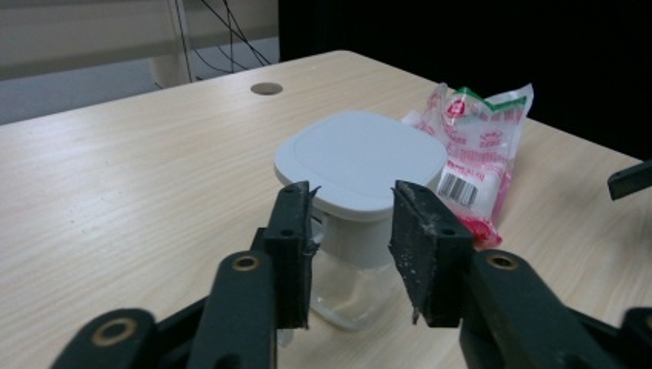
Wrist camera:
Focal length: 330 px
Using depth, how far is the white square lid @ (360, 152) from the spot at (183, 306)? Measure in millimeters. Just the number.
155
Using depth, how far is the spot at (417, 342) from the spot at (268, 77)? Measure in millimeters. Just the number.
467
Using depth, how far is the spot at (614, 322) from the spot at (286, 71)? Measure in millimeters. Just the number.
534
